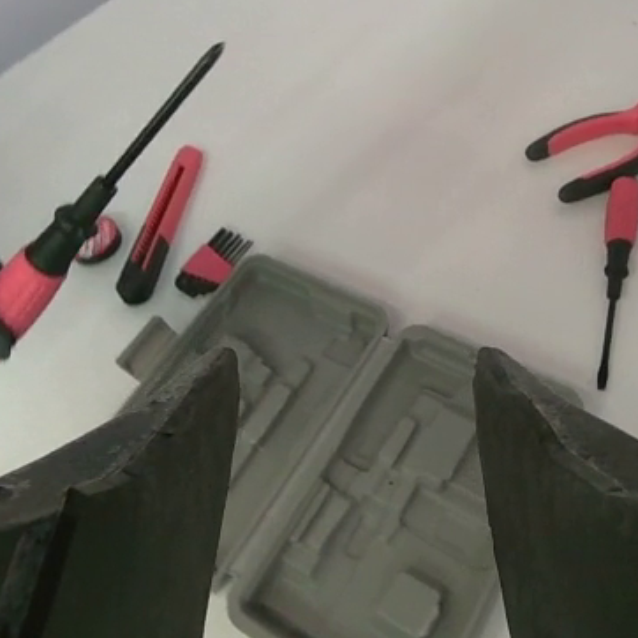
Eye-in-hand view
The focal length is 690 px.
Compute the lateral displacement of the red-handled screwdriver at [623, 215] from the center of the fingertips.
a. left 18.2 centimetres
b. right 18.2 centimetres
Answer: b
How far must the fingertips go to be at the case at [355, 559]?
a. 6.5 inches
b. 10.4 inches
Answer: b
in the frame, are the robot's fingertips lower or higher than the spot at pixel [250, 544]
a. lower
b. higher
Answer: b
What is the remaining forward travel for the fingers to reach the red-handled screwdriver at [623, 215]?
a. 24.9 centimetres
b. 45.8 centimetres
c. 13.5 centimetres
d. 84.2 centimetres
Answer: a
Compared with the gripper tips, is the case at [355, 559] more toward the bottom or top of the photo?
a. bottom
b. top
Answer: a
